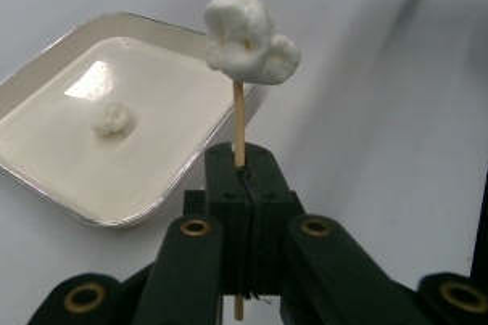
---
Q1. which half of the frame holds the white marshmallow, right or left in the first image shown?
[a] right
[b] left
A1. b

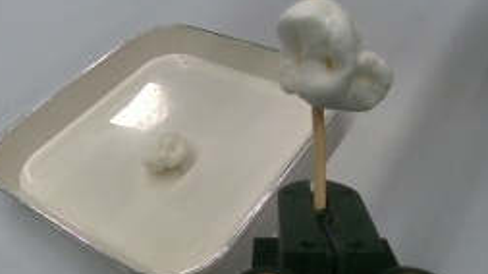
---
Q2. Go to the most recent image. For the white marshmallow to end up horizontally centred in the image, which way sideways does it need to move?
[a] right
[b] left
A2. a

